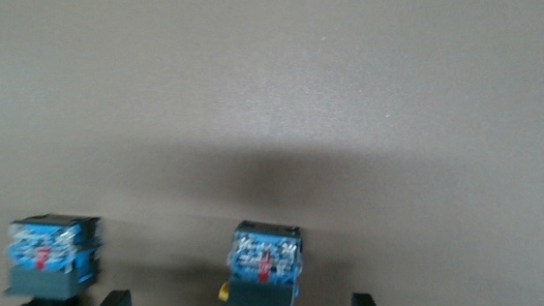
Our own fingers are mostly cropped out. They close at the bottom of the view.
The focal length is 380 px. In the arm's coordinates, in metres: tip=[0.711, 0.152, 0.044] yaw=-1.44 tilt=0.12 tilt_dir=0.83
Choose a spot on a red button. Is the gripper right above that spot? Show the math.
Red button: pixel (261, 296)
Spot straight below the gripper: (250, 285)
Error right in the image ≈ 0.005 m
Error up in the image ≈ -0.006 m
Image right, in the arm's axes = (cos(yaw), sin(yaw)) = (cos(-1.44), sin(-1.44)) = (0.130, -0.991)
Image up, in the arm's axes = (-sin(yaw), cos(yaw)) = (0.991, 0.130)
Move = error right × image right + error up × image up = 0.005 × (0.130, -0.991) + (-0.006) × (0.991, 0.130) = (-0.005, -0.006) m
Target = tip + move = (0.711, 0.152) + (-0.005, -0.006) = (0.706, 0.146) m
Distance to move = √((-0.005)² + (-0.006)²) = 0.008 m
Lined up (within 0.02 m)? 0.008 < 0.02, so yes
